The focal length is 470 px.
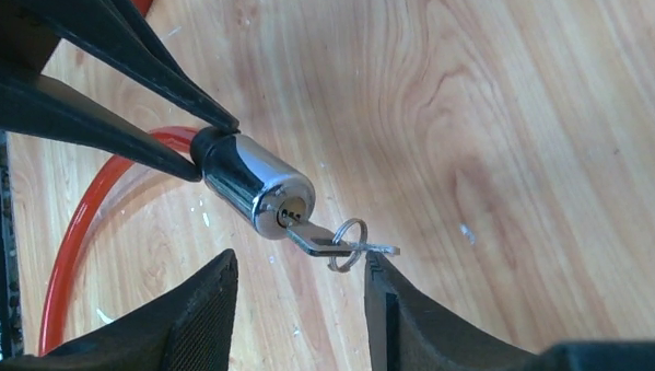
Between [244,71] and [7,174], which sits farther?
[7,174]

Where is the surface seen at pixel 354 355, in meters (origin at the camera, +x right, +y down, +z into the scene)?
(0.013, 0.079, 0.217)

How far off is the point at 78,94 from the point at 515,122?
0.568ft

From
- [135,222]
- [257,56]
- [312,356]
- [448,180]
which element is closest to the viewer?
[448,180]

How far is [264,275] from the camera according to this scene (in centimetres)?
25.0

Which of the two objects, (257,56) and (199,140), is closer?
(199,140)

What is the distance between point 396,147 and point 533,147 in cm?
5.9

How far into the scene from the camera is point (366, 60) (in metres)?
0.236

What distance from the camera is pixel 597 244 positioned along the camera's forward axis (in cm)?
17.4

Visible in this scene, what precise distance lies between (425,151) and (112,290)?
231 mm

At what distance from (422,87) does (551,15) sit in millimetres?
59

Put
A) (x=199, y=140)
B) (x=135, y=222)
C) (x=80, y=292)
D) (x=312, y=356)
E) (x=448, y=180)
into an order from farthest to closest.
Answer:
(x=80, y=292) → (x=135, y=222) → (x=312, y=356) → (x=448, y=180) → (x=199, y=140)

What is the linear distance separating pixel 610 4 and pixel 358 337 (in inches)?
6.80

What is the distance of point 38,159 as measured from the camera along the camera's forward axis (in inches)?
15.11

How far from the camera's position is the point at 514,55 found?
0.199 metres

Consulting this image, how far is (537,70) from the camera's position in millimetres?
194

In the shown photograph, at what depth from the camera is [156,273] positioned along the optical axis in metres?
0.292

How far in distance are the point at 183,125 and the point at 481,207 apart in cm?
19.4

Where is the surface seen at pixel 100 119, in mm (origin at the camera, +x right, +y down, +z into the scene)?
(-76, -22, 156)

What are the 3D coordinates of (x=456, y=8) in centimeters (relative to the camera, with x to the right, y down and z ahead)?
(5.8, -8.0, 21.6)

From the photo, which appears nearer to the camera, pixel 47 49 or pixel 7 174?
pixel 47 49

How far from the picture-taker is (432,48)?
219 mm

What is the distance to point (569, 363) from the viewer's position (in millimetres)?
35
